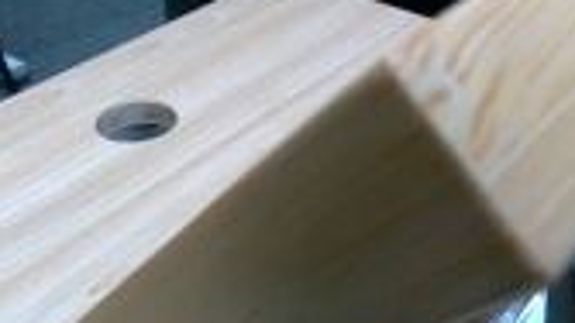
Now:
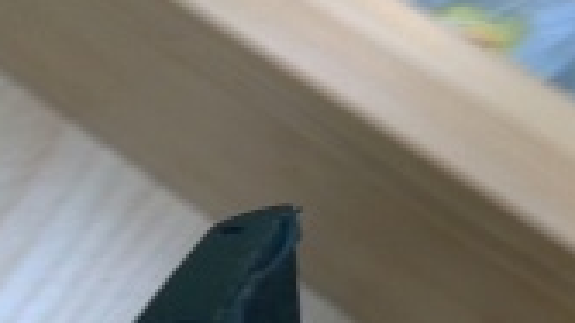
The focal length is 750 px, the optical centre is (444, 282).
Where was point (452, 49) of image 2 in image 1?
out of view
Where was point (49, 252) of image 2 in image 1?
out of view
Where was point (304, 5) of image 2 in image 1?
out of view
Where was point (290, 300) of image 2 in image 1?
on the gripper
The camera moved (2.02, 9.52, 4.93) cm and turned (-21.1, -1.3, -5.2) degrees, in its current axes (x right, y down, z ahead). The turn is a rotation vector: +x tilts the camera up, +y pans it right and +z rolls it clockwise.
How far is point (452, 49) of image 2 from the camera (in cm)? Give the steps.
Same point in image 1: out of view, so can't triangulate
Estimated depth ≈ 12.6 cm
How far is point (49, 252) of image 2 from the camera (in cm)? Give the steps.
Same point in image 1: out of view, so can't triangulate
Estimated depth ≈ 19.3 cm
